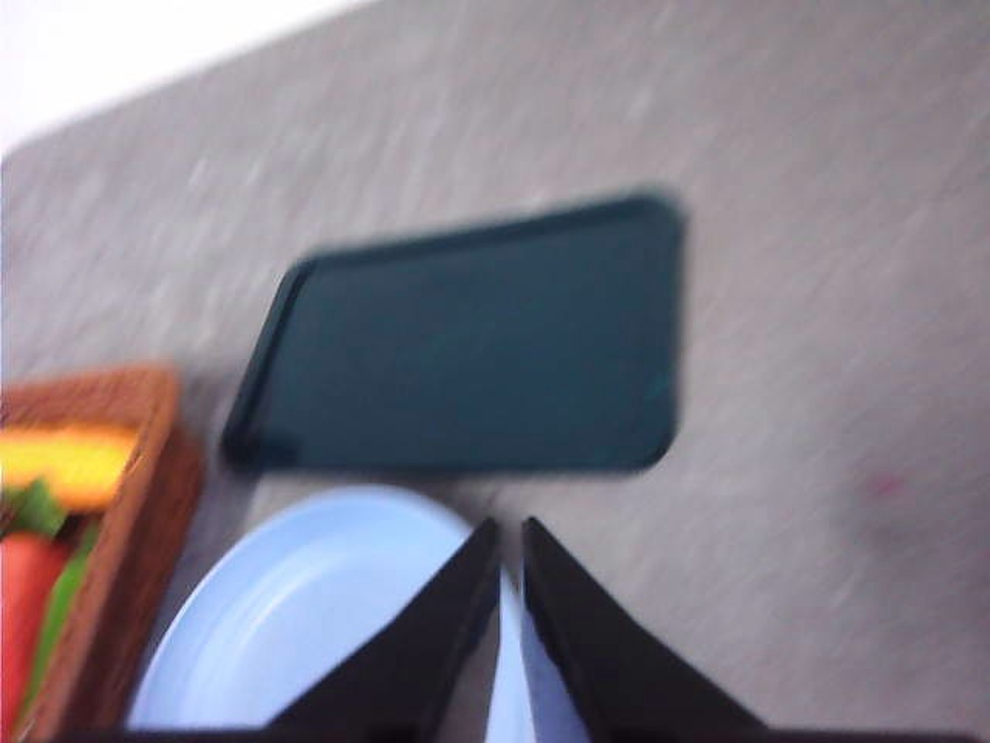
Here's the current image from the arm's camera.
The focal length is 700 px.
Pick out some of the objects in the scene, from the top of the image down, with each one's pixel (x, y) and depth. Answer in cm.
- dark green tray: [549, 342], 34.5 cm
- yellow vegetable: [82, 466], 38.9 cm
- green vegetable: [31, 506], 39.5 cm
- red vegetable: [30, 564], 37.9 cm
- white plate: [314, 582], 34.6 cm
- green vegetable: [58, 609], 35.4 cm
- brown wooden box: [88, 681], 32.5 cm

